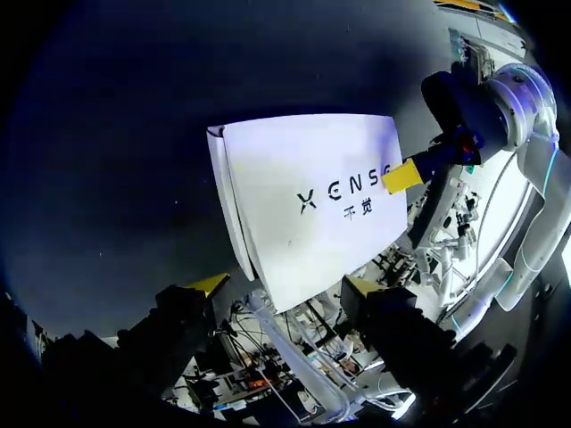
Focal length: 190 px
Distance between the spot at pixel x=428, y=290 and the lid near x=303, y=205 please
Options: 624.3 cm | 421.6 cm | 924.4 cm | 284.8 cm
624.3 cm
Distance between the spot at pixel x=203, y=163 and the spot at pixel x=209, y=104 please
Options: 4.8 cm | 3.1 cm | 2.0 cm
4.8 cm
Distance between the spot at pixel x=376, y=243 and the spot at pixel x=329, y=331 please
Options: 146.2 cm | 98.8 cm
146.2 cm
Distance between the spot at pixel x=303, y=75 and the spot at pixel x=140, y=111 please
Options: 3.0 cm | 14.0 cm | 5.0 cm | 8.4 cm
14.0 cm
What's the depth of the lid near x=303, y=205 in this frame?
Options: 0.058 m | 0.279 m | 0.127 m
0.127 m
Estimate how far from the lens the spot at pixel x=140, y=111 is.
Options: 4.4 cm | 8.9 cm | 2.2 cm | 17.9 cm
8.9 cm
